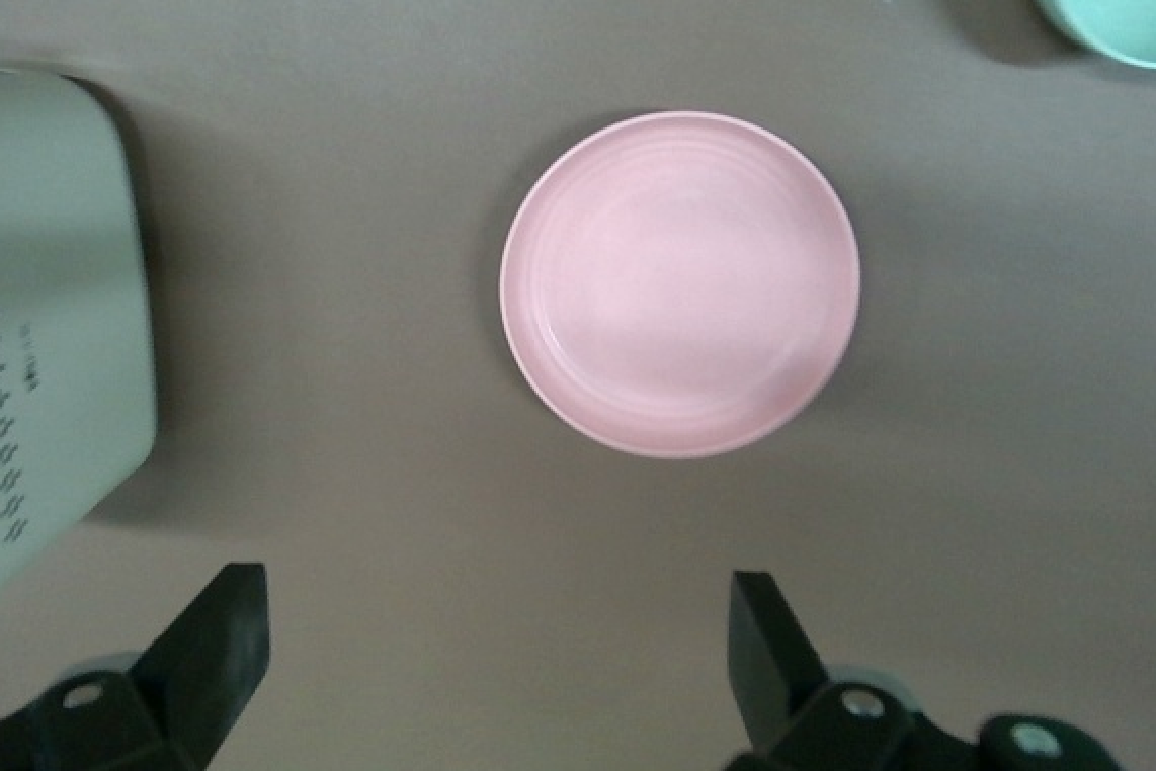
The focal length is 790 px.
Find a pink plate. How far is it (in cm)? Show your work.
Location: (679, 284)
Edge pixels: (501, 285), (859, 285)
Size in the image = 859 - 501 = 358 px
True size ~ 20.3 cm
Depth = focal length * true size / size in the image = 790 * 20.3 / 358 = 44.8 cm
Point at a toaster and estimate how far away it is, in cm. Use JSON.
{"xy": [19, 330], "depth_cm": 35.5}
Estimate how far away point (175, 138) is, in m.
0.449
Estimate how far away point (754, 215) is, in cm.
44.4
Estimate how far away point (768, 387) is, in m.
0.469
